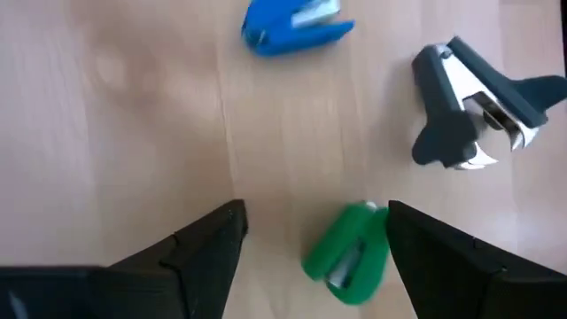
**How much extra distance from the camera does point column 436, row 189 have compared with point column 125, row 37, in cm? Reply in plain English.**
About 2.7 cm.

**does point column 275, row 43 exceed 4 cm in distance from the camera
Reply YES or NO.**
YES.

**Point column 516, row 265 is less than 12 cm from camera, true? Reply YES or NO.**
YES.

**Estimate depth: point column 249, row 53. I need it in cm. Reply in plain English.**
Somewhere near 9.9 cm.

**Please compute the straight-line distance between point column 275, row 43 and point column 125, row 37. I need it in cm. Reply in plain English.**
Roughly 4.8 cm.

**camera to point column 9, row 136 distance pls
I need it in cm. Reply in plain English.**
Roughly 8.4 cm from the viewpoint.

